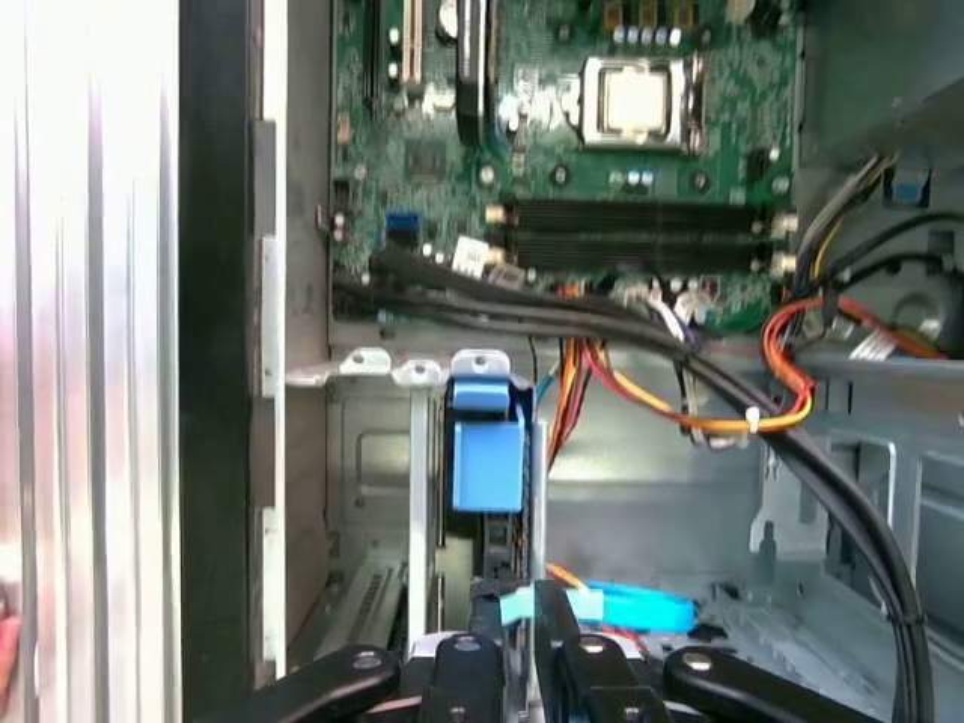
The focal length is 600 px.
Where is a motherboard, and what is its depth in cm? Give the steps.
Location: (523, 142)
Endpoints: (333, 155), (792, 165)
Span in the image = sqrt((792 - 333)**2 + (165 - 155)**2) = 459 px
Physical span ~ 24.5 cm
Depth = focal length * physical span / span in the image = 600 * 24.5 / 459 = 32.0 cm
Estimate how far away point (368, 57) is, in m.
0.31
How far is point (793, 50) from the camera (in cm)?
31.6
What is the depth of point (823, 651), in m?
0.28
